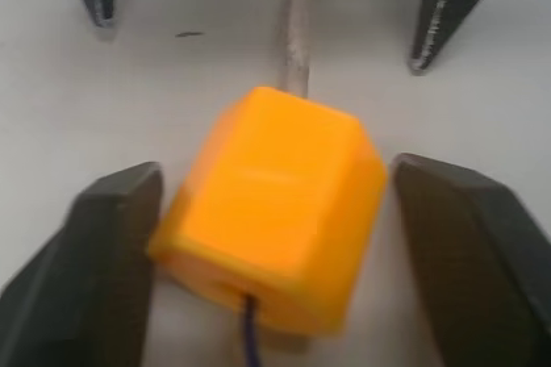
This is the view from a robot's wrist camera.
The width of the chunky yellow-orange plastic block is 0.029 m.
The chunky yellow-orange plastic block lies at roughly 0.071 m from the camera.
